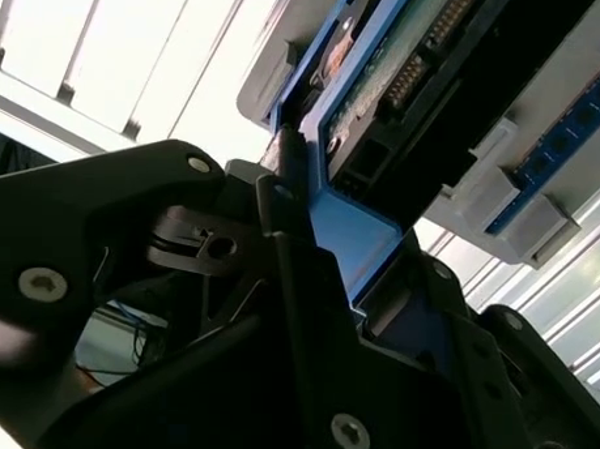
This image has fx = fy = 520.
Out of the disk at (450, 25) and the spot at pixel (490, 279), the one further from the camera is the spot at pixel (490, 279).
From the lens, the spot at pixel (432, 312) is about 11 cm away.
By my estimate, the spot at pixel (215, 133) is 30 cm from the camera.
A straight line from the spot at pixel (382, 178) to the disk at (450, 25) would be 4 cm long.
The spot at pixel (66, 337) sits 7 cm from the camera.
In this image, the depth of the spot at pixel (382, 178) is roughly 12 cm.
